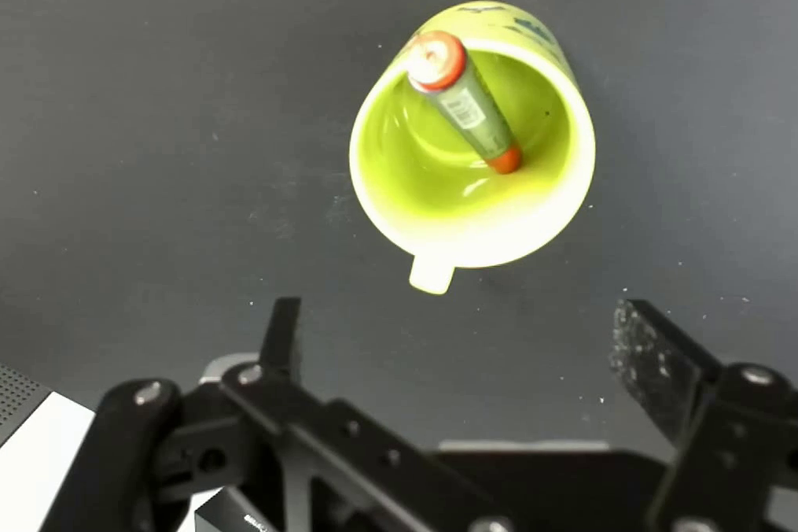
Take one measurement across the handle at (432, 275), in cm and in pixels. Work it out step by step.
Actual span: about 1.8 cm
Edge pixels: (411, 269), (450, 281)
Apparent span = sqrt((450 - 411)^2 + (281 - 269)^2) = 41 px
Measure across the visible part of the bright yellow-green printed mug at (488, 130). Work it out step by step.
Actual span: about 8.7 cm
Edge pixels: (358, 196), (576, 87)
Apparent span = sqrt((576 - 358)^2 + (196 - 87)^2) = 244 px
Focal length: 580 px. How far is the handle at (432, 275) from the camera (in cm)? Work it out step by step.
Distance from the camera = focal length * actual span / apparent span = 580 * 1.8 / 41 = 25.5 cm
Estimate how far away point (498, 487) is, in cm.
8.6
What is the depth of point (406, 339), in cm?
39.3
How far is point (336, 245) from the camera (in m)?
0.363
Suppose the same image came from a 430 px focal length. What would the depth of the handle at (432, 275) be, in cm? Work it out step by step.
Distance from the camera = focal length * actual span / apparent span = 430 * 1.8 / 41 = 18.9 cm
